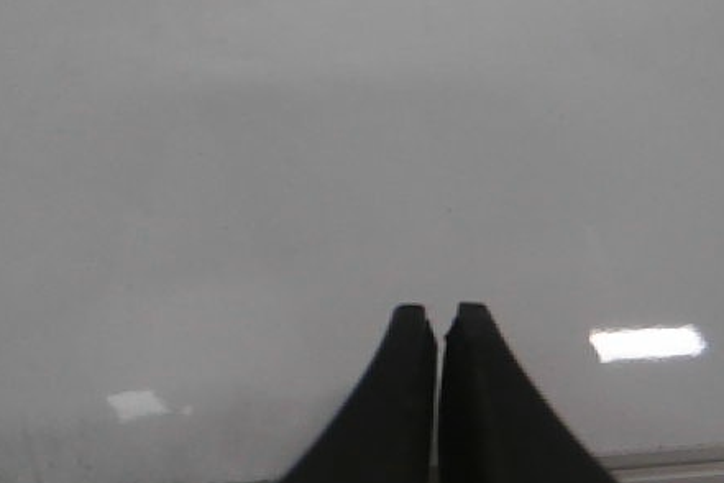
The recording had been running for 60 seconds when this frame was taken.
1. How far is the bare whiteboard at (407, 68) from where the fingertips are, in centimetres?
About 6.5 centimeters.
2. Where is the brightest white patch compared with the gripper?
The brightest white patch is to the right of the gripper.
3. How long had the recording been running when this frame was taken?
60 seconds
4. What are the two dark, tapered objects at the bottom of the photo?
gripper fingers
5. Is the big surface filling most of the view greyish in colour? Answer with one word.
Yes
